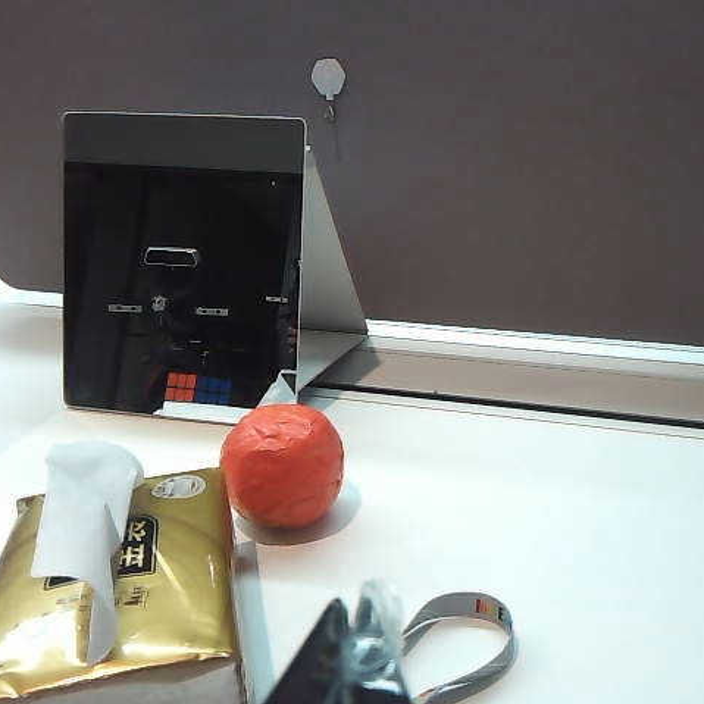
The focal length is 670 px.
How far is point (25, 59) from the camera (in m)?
0.652
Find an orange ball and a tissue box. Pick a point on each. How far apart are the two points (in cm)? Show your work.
Orange ball: at (282, 451), depth ≈ 36.8 cm
Tissue box: at (175, 653), depth ≈ 23.7 cm
Offset in the image plane ≈ 5.2 cm
Depth offset = 36.8 − 23.7 = 13.1 cm
Total distance = √(offset in the image plane² + depth offset²) = √(5.2² + 13.1²) = 14.1 cm
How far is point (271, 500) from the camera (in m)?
0.371
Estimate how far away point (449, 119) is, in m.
0.598
